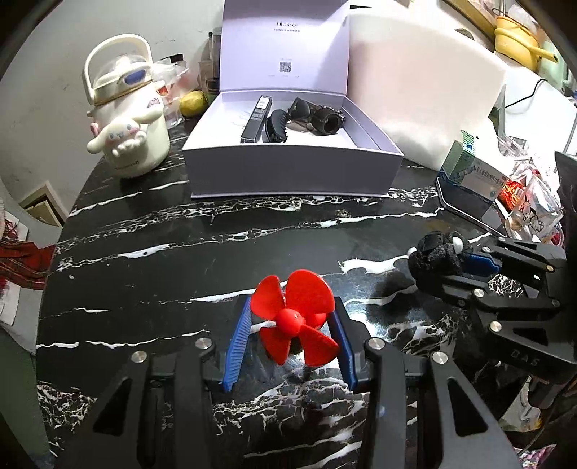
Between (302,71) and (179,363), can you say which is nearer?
(179,363)

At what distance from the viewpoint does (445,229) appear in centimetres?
21.8

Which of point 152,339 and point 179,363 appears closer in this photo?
point 179,363

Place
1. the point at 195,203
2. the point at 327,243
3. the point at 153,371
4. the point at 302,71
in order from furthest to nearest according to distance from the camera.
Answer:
the point at 302,71 > the point at 195,203 > the point at 327,243 > the point at 153,371

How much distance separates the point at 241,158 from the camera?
190 millimetres

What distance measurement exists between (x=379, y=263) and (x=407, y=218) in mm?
81

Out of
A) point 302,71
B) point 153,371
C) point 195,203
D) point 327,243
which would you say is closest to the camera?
point 153,371

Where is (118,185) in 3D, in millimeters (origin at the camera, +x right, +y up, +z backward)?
(-235, 82, -233)

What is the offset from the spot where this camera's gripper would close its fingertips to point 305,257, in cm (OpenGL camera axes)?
(1.6, 2.4, -5.3)

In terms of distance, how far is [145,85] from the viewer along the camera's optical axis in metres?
0.167

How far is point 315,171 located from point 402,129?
20.8 cm

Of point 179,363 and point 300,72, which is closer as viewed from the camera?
point 179,363

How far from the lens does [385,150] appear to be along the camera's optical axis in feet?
0.753

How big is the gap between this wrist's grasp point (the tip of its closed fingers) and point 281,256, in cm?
5.7

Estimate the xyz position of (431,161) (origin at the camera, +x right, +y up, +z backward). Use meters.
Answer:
(0.242, 0.139, -0.295)

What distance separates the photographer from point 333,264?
0.181 meters

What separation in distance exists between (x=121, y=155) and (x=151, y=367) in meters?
0.238

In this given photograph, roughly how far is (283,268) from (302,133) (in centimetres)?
24.2

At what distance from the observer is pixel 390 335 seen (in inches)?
5.67

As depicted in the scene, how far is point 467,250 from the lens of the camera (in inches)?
4.81

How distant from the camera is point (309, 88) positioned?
31.7cm

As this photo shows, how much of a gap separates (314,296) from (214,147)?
0.514 ft

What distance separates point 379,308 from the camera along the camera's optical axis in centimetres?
15.7

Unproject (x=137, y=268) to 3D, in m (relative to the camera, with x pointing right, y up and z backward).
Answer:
(-0.133, -0.021, -0.163)

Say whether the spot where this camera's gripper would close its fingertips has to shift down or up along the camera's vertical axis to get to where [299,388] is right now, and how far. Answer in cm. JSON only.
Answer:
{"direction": "down", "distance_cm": 5.8}

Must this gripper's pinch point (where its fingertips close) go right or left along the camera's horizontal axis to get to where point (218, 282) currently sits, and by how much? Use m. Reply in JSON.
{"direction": "left", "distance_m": 0.053}

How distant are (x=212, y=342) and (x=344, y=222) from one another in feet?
0.553
